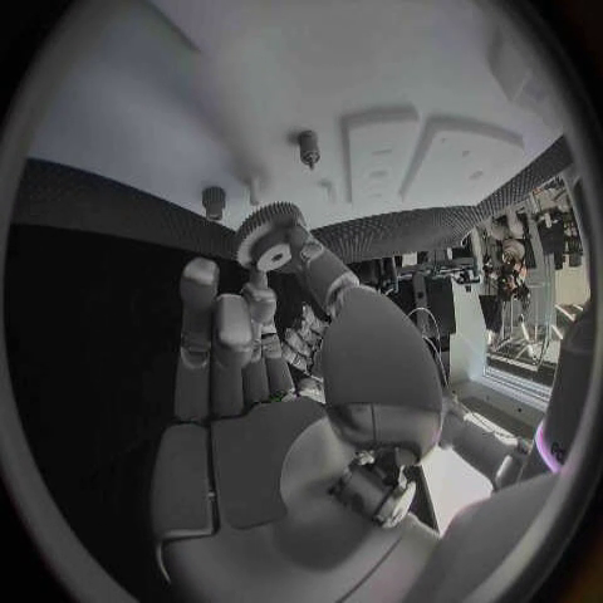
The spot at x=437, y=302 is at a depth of 85 cm.
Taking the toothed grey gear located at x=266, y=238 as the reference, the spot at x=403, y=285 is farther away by 86 cm.
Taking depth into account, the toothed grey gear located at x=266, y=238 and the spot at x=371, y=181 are 11 cm apart.
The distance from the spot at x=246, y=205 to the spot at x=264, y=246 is 8 cm.
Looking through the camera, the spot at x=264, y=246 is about 12 cm away.
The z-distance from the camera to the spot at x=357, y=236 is 33 cm.
